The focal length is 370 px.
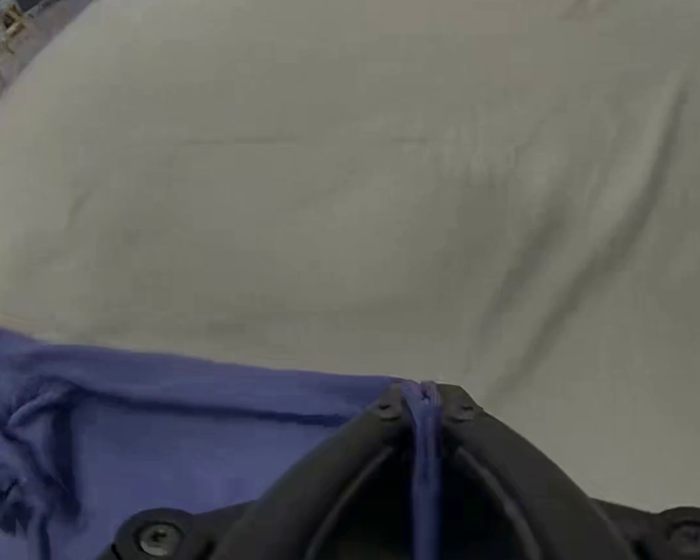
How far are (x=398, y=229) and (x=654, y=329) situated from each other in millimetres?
206

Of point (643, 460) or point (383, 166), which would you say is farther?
point (383, 166)

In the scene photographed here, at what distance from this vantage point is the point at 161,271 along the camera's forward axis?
302 millimetres

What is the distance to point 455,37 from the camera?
366 millimetres

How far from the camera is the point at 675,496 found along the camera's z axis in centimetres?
15.1

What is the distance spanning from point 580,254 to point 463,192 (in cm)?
10.3

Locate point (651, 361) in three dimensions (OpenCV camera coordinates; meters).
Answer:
(0.200, 0.064, 0.191)

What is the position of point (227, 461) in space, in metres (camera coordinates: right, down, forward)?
(-0.086, 0.123, 0.228)

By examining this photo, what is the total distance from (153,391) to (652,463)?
349 millimetres

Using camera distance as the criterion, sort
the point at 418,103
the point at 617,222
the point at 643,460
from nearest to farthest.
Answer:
the point at 643,460
the point at 617,222
the point at 418,103

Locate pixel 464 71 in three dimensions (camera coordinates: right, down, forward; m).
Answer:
(0.116, -0.222, 0.335)

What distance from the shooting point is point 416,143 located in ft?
0.998

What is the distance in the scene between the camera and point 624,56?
0.308m

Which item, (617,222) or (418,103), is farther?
(418,103)

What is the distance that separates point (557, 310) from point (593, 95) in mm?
250

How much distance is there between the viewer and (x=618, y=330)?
205mm

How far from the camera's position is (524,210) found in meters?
0.256

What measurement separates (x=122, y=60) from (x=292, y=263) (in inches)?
23.95

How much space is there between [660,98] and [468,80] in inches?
9.06

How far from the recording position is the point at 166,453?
9.33 inches

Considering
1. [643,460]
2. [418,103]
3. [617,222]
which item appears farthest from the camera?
[418,103]

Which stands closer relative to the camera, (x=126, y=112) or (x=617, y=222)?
(x=617, y=222)

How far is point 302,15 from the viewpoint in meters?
0.455
